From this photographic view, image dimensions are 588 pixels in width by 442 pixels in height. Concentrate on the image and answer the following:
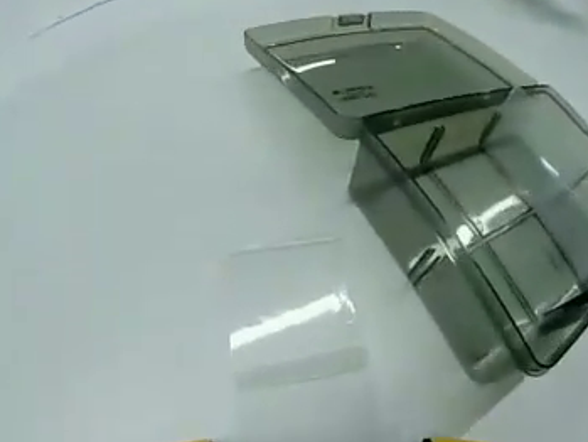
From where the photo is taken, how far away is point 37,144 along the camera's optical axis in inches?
7.65

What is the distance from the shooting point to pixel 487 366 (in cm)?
11.6

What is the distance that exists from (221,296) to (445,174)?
0.446 ft

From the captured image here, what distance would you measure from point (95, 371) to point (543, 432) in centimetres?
20.7

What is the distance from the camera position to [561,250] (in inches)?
6.59

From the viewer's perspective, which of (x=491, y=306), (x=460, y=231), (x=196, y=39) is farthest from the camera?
(x=196, y=39)

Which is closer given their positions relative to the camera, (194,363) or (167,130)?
(194,363)

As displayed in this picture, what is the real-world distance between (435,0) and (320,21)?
9.46 inches

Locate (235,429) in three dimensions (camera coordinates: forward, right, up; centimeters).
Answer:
(11.6, -2.4, -7.7)

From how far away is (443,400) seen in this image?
0.12 meters

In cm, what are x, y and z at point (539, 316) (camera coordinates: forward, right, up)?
(14.5, 12.5, -4.3)

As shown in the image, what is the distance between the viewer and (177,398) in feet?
0.40

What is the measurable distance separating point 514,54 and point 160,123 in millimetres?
350

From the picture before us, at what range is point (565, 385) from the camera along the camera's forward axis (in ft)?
0.41

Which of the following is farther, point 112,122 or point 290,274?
point 112,122

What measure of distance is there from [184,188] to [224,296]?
0.06 m

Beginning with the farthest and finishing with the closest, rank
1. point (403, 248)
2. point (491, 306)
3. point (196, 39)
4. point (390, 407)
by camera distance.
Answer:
point (196, 39) > point (403, 248) > point (390, 407) > point (491, 306)

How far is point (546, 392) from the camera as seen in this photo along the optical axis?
0.408 feet

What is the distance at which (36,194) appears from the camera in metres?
0.17

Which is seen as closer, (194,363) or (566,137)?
(194,363)

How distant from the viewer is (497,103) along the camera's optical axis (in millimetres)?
178

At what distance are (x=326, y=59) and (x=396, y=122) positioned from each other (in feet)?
0.25

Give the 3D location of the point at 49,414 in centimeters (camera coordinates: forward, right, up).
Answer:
(11.1, -11.0, -7.7)
